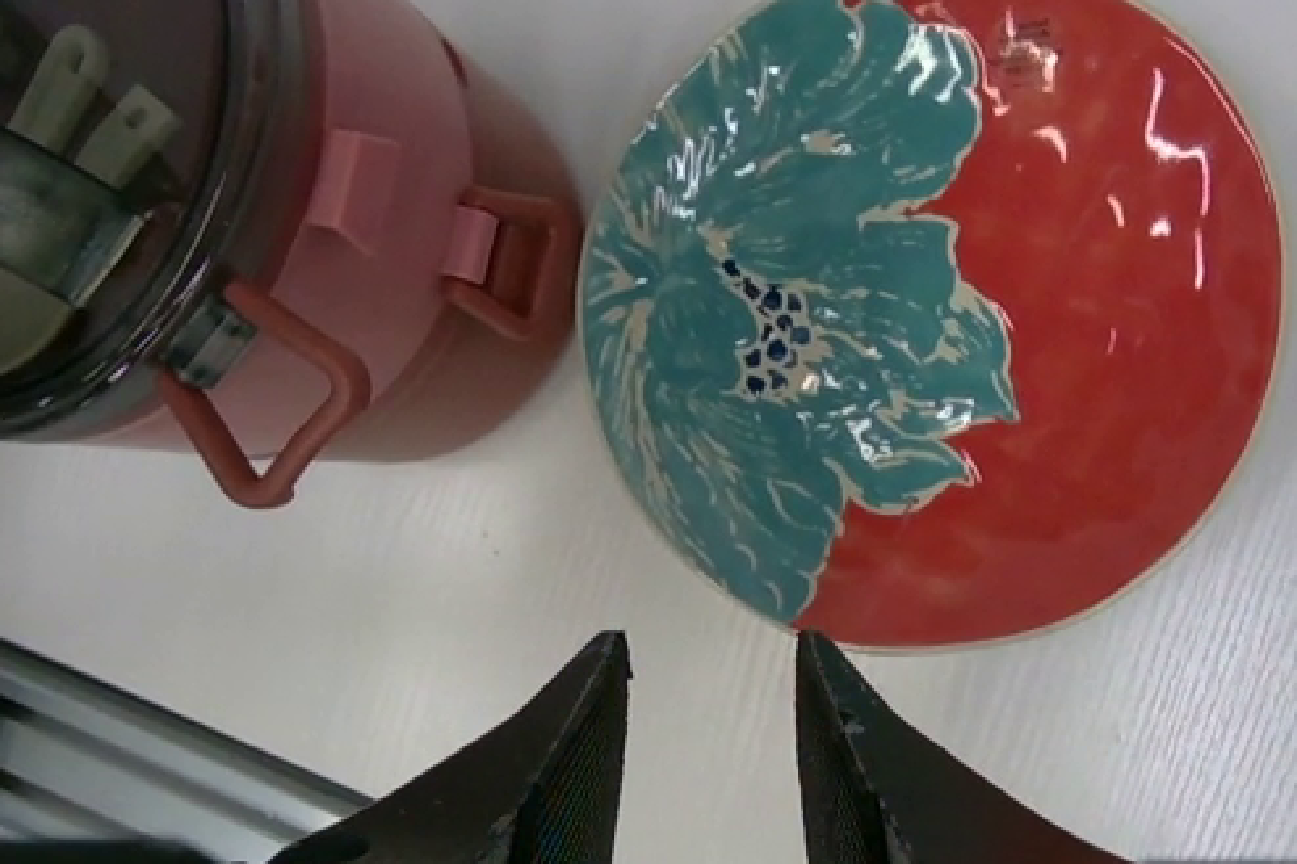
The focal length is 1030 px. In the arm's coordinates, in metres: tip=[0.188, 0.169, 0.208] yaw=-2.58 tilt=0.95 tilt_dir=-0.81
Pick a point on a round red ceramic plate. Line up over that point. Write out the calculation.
Round red ceramic plate: at (930, 282)
Going straight down, the gripper lands at: (860, 595)
Error right in the picture ≈ 0.021 m
Error up in the picture ≈ 0.099 m
Picture right, in the arm's axes = (cos(yaw), sin(yaw)) = (cos(-2.58), sin(-2.58)) = (-0.846, -0.533)
Picture up, in the arm's axes = (-sin(yaw), cos(yaw)) = (0.533, -0.846)
Move = error right · picture right + error up · picture up = 0.021 · (-0.846, -0.533) + 0.099 · (0.533, -0.846) = (0.035, -0.095) m
New position = tip + move = (0.188, 0.169) + (0.035, -0.095) = (0.223, 0.074) m
Distance to move = √(0.035² + (-0.095)²) = 0.101 m
Already lined up (within 0.02 m)? 0.101 ≥ 0.02, so no
